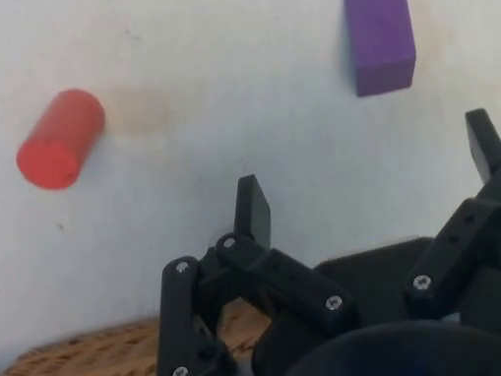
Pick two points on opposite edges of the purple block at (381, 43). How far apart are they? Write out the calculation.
Physical size: about 2.9 cm
Endpoints: (351, 47), (414, 39)
Size in pixels = sqrt((414 - 351)^2 + (47 - 39)^2) = 64 px
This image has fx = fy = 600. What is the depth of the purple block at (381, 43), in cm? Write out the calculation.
Depth = focal length * physical size / size in pixels = 600 * 2.9 / 64 = 27.2 cm
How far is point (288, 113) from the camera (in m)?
0.333
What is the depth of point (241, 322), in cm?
37.6
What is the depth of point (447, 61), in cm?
31.8
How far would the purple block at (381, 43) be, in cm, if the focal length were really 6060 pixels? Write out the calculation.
Depth = focal length * physical size / size in pixels = 6060 * 2.9 / 64 = 274.6 cm
